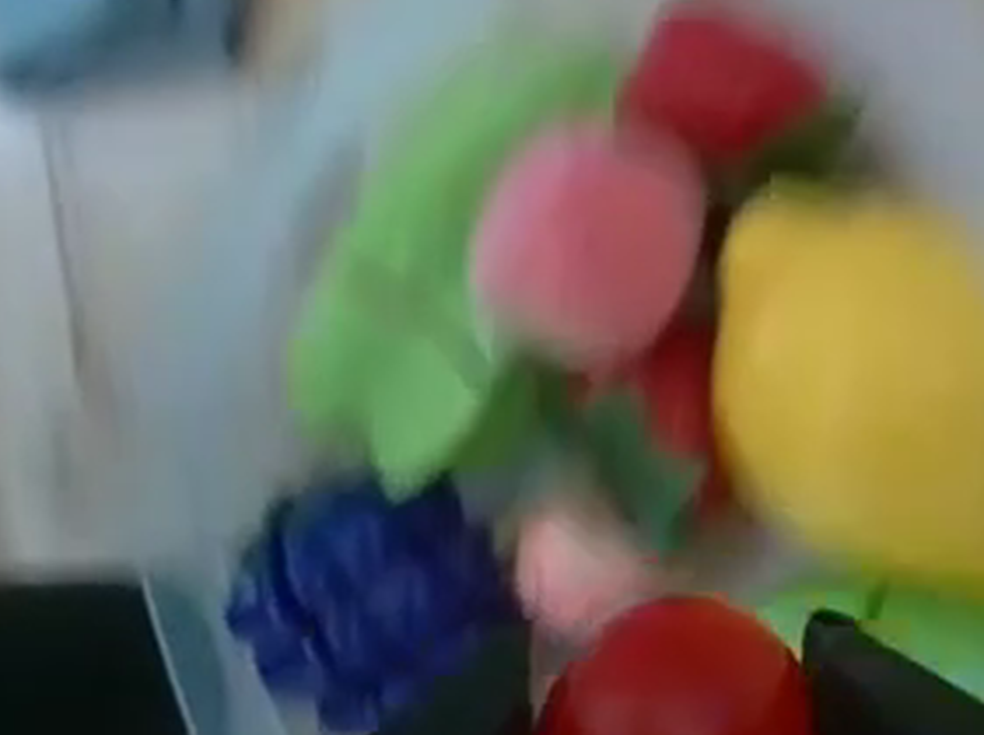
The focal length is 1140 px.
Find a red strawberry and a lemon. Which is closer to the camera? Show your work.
Red strawberry: at (723, 85), depth ≈ 15.6 cm
Lemon: at (891, 428), depth ≈ 13.4 cm
Comparison: 13.4 < 15.6
Closer: lemon
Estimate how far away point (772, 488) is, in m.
0.145
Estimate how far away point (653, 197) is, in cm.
14.9
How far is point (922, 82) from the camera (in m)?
0.172
